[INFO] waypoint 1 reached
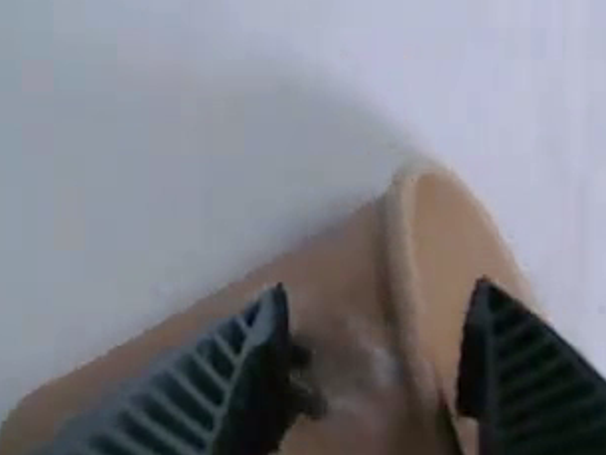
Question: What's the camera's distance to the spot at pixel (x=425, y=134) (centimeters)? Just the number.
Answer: 17.1

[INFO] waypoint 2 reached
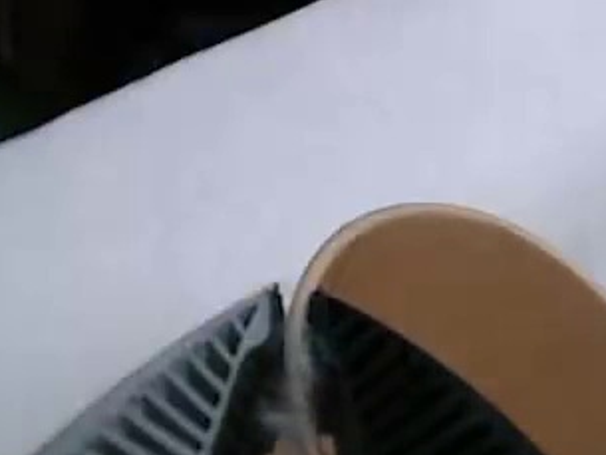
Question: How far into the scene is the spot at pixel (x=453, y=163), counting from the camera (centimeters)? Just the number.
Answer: 37.6

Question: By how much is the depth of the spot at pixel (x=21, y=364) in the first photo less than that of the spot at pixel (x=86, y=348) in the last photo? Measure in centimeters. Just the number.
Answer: 20.9

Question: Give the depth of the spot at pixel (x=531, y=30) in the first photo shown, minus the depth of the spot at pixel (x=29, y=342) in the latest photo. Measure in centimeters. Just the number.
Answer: -25.5

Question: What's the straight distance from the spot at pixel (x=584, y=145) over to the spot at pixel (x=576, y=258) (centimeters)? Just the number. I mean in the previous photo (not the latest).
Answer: 2.2

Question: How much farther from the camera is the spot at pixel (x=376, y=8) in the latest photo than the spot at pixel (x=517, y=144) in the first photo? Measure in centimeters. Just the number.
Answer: 25.0

